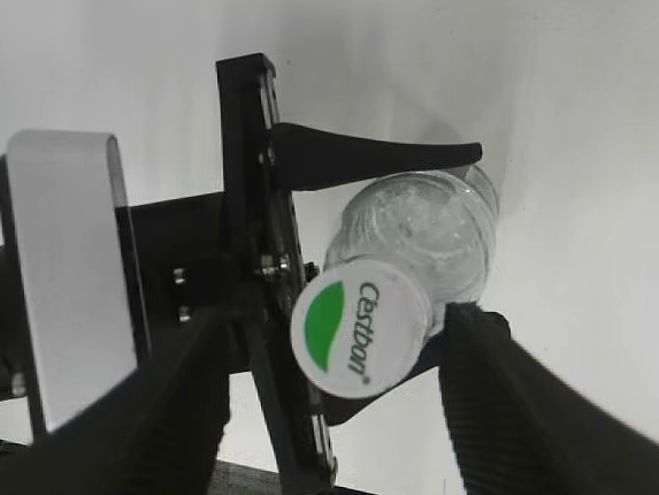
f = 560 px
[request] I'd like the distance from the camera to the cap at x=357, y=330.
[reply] About 13.7 cm.
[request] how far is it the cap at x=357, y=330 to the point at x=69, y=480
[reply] About 8.0 cm.
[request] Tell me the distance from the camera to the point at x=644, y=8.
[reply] About 25.2 cm.
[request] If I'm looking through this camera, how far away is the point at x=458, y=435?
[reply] About 10.9 cm.
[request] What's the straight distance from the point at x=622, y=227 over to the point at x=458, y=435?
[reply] About 21.5 cm.
